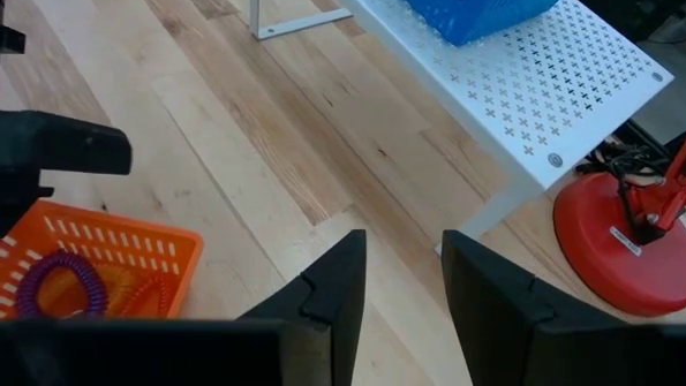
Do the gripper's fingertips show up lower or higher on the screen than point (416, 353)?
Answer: higher
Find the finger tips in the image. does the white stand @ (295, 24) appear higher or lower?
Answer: higher
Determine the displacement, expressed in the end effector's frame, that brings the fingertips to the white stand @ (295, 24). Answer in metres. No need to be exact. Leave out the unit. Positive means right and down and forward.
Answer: [-0.10, -0.07, 0.38]
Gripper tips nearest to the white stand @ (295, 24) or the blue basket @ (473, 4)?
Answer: blue basket
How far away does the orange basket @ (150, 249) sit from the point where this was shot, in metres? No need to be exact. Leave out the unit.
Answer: 0.23
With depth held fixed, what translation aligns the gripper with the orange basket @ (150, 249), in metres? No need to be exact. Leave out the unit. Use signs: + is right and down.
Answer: [-0.15, 0.07]
